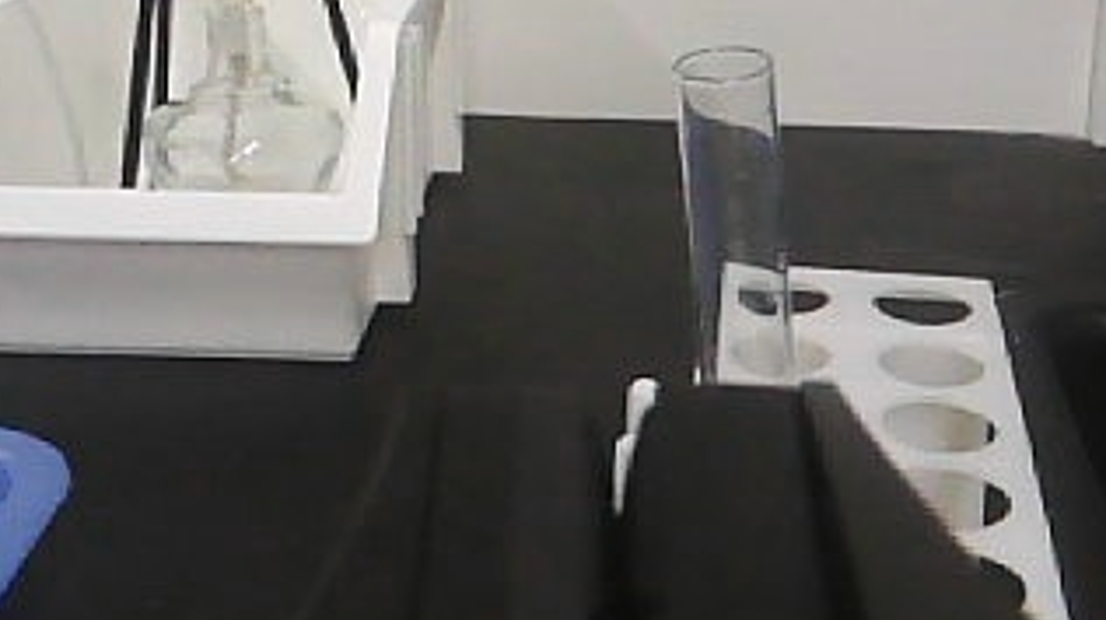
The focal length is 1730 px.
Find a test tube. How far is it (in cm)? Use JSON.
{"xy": [729, 103], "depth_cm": 31.1}
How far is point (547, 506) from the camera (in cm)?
9.7
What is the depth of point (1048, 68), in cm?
82.3
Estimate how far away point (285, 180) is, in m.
0.657
